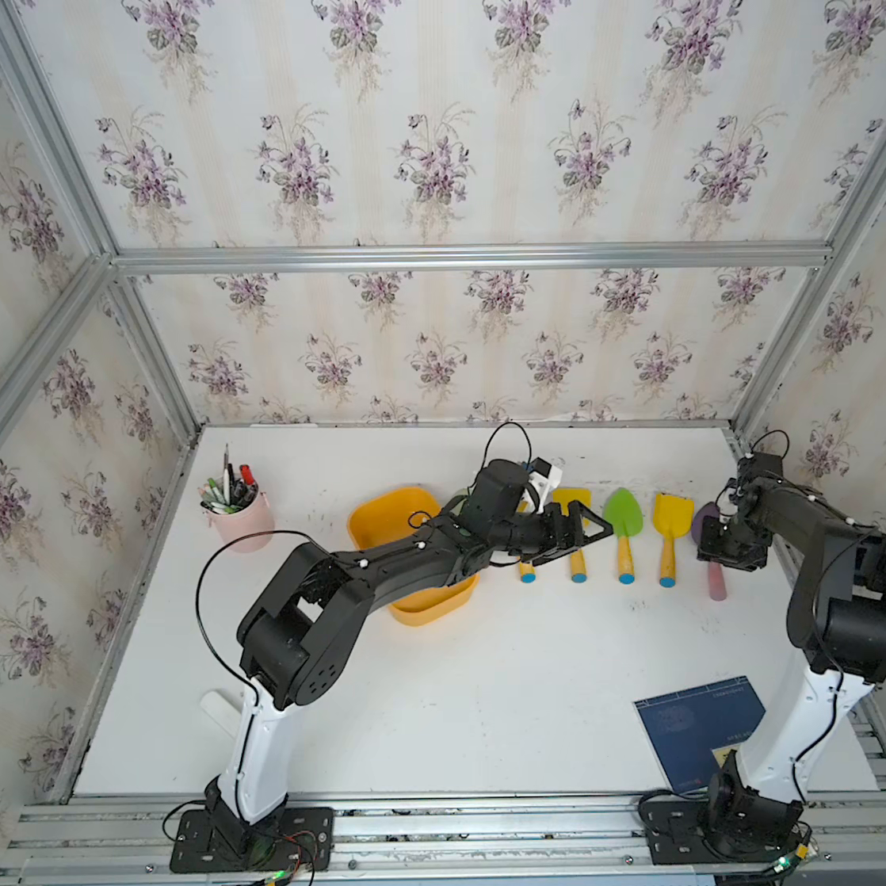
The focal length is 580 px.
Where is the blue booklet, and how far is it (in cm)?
(681, 728), 83.5 cm
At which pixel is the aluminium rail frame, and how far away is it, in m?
(499, 864), 0.739 m
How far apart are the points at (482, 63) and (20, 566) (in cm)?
92.8
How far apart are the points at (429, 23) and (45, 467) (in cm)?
81.0
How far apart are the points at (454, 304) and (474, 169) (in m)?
0.236
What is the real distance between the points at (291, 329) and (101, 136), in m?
0.393
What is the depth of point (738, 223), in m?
0.953
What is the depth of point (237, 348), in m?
1.122
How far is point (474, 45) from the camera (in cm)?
77.9
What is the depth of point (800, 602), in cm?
56.8
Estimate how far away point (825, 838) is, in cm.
76.3
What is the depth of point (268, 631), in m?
0.541
